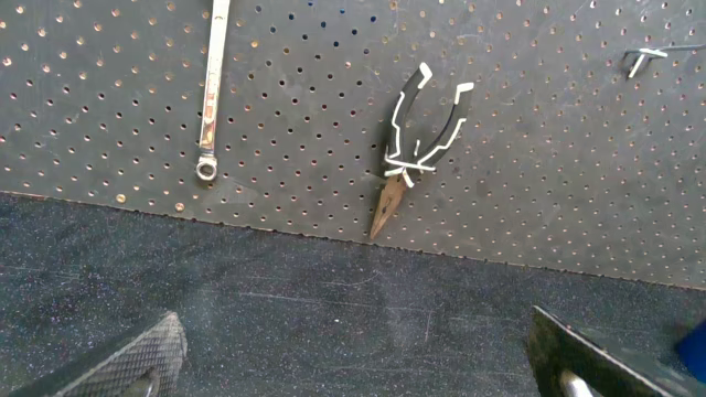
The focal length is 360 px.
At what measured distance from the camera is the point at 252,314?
0.271 meters

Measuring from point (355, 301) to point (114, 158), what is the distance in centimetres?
25.1

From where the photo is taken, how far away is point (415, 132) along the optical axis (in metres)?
0.331

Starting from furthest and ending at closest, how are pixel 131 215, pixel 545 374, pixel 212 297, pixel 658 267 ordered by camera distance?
pixel 658 267 → pixel 131 215 → pixel 212 297 → pixel 545 374

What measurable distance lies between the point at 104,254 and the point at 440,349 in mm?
282

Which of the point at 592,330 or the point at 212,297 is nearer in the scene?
the point at 212,297

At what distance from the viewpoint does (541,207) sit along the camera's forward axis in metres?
0.376

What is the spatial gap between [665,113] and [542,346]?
0.392 m

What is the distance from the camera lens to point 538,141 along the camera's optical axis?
345 millimetres

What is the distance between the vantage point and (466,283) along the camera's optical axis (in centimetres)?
35.7

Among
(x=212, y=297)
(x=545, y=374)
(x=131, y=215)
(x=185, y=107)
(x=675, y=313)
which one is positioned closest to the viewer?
(x=545, y=374)

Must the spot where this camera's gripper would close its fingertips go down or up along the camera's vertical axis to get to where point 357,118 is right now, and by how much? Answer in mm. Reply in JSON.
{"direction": "up", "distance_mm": 109}

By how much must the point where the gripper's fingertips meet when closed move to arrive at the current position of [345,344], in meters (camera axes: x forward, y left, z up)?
(0.170, 0.000, -0.073)

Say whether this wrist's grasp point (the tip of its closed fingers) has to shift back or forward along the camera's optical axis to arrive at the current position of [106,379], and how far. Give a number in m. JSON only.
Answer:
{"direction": "back", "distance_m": 0.023}

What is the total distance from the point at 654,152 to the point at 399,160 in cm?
27.1

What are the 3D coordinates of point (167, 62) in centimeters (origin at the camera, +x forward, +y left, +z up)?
(29.2, 14.7, 11.3)

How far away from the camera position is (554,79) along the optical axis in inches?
12.65

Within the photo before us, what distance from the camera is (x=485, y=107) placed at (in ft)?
1.070

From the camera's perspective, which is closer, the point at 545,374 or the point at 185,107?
the point at 545,374

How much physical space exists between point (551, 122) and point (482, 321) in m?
0.197

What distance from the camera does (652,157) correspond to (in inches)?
14.33

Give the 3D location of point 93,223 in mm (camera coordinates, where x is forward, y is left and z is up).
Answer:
(315, 224, -21)

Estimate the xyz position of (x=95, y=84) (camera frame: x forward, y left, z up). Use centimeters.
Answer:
(29.4, 20.7, 9.6)

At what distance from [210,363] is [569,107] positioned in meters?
0.371

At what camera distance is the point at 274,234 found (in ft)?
1.169

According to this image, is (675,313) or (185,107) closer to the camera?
(185,107)

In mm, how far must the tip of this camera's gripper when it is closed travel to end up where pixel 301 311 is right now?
198
